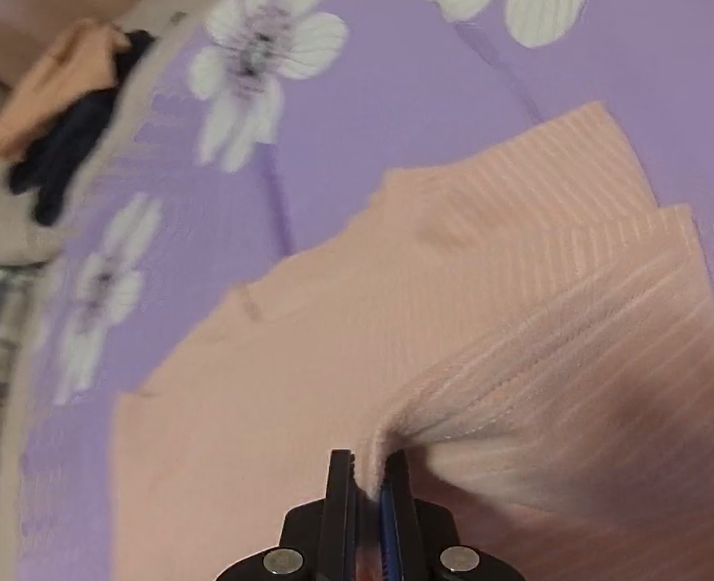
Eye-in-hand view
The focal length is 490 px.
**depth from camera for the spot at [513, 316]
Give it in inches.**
6.6 in.

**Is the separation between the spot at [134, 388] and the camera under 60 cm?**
Yes.

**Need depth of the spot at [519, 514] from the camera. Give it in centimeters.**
12.8 cm.

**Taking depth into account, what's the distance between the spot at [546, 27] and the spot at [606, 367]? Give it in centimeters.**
20.5 cm.

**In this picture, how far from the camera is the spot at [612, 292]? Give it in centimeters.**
13.8 cm.

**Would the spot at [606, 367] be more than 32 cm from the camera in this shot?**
No.

